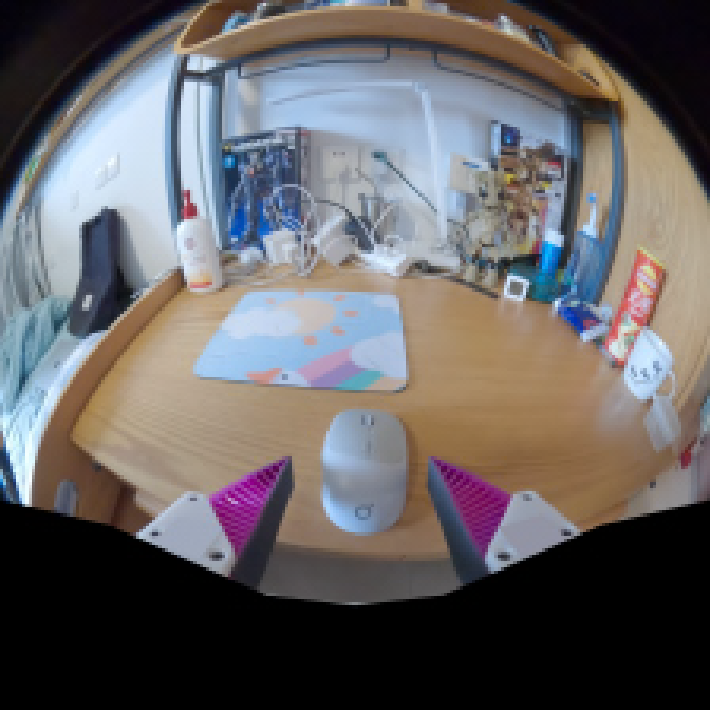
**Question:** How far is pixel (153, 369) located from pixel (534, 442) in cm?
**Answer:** That's roughly 47.0 centimetres.

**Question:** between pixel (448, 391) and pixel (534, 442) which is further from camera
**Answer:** Pixel (448, 391) is the more distant one.

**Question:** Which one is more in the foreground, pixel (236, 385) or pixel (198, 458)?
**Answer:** Pixel (198, 458) is nearer.

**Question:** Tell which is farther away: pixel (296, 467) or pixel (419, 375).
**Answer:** The more distant is pixel (419, 375).

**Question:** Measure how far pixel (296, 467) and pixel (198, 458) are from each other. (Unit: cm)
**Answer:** 9.7 centimetres or so.

